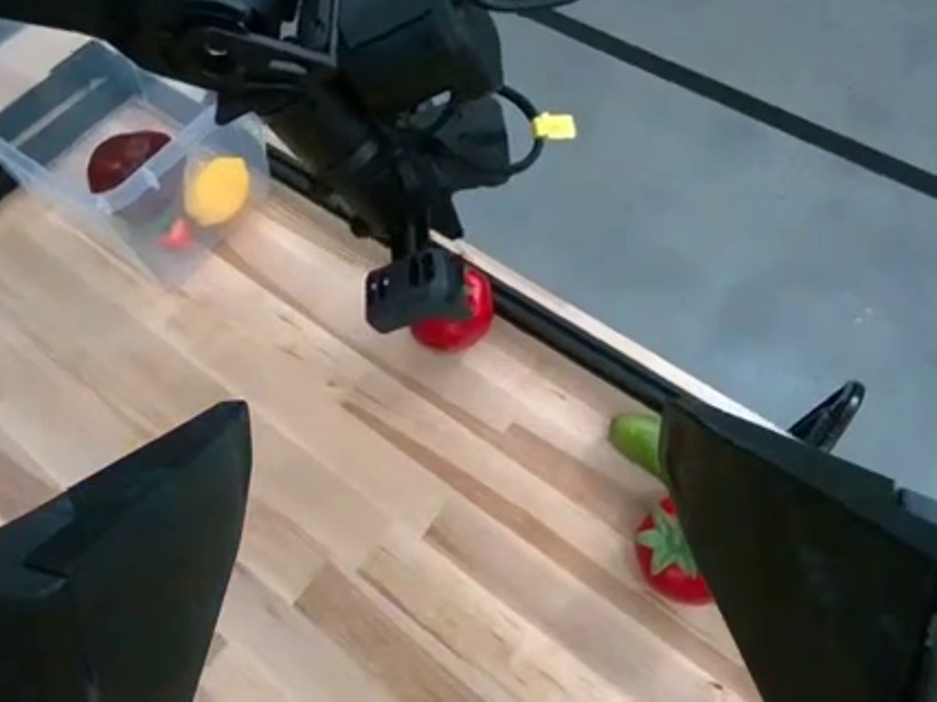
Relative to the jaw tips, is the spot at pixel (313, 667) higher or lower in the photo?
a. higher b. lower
b. lower

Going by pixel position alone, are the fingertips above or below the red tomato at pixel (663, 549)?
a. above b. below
a. above

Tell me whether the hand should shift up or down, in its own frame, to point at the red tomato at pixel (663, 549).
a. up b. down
b. down

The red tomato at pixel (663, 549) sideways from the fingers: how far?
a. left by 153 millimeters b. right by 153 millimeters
b. right by 153 millimeters

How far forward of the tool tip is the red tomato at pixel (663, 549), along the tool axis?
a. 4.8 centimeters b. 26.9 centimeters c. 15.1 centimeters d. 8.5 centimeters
b. 26.9 centimeters

